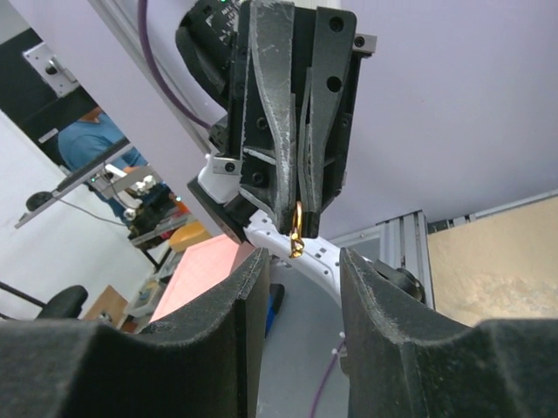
Which is further into the scene, pixel <531, 104> or pixel <207, 28>?
pixel <531, 104>
How far away does pixel <19, 306> sit from the point where this was shot?
95.9 inches
Checking: how far is pixel <508, 205> from my camera right now?
25.5 inches
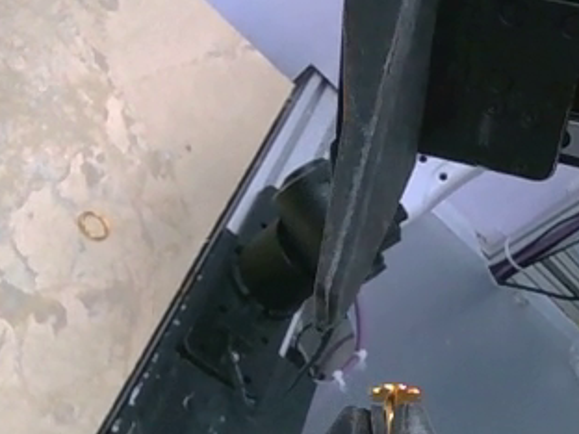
Which is further into the scene, pixel <82, 358> or pixel <561, 230>?
pixel <561, 230>
How far away does pixel <283, 195> sit from the point where this was shot?
22.2 inches
Checking: how far is pixel <329, 41> from my camera right now?
32.9 inches
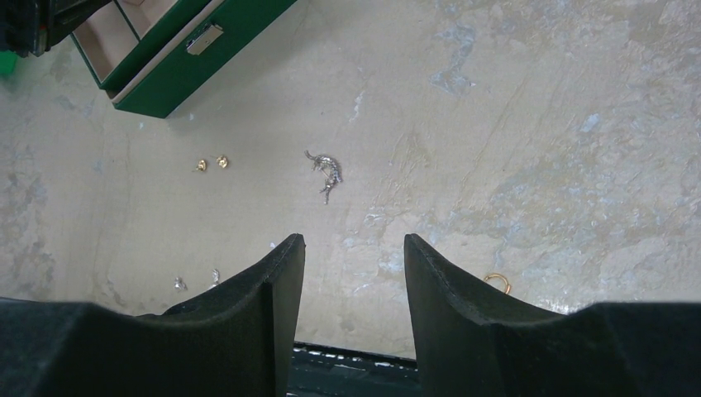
Which is further into the scene, pixel <503, 259> or pixel <679, 322>?
pixel <503, 259>
How far away does pixel <474, 245> sit from the point where this was shot?
12.0 inches
Checking: how far is pixel <488, 42> from my camera right now?
11.5 inches
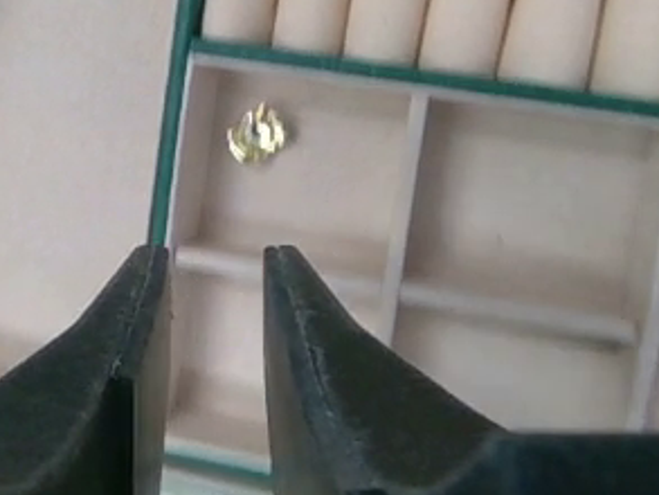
Which is further into the scene, pixel <367, 199> or pixel <408, 460>?
pixel <367, 199>
How far away does pixel <648, 417> sit from the point where this was shot?
8.1 inches
Checking: how far is pixel <358, 12> from my camera right now?
7.6 inches
